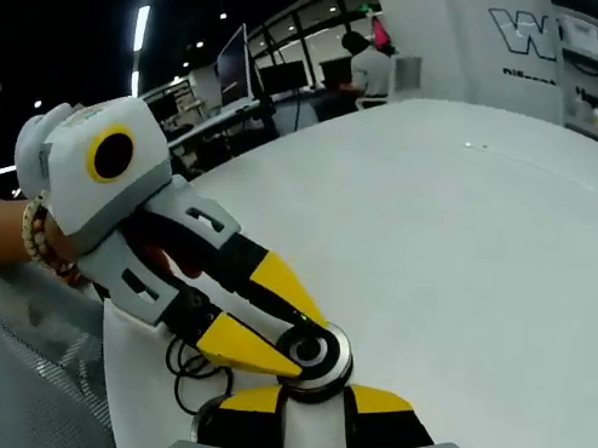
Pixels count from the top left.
Which of the two, pixel (381, 352) or pixel (459, 91), is further from the camera? -> pixel (459, 91)
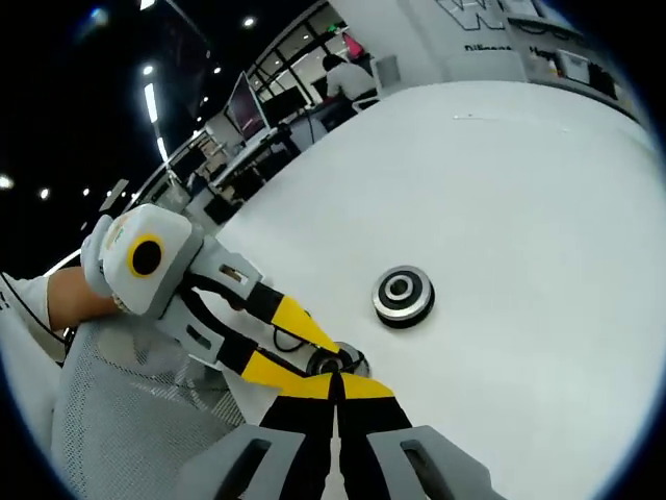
Which of the two, pixel (417, 102) or pixel (466, 133), is further from the camera? -> pixel (417, 102)
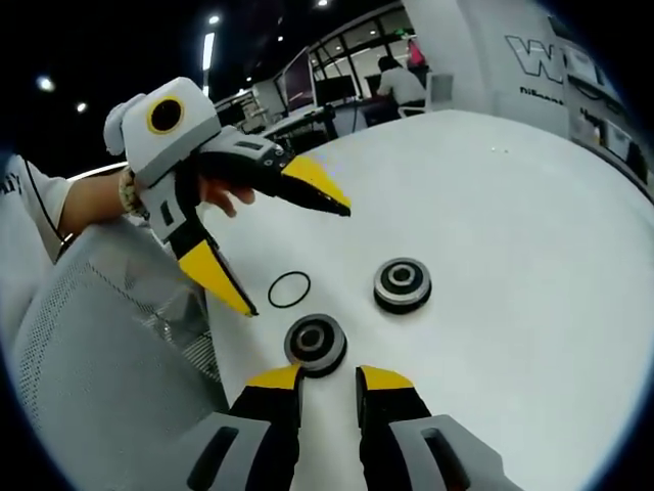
Which of the two, pixel (274, 280) or pixel (342, 141), is further from the camera? -> pixel (342, 141)
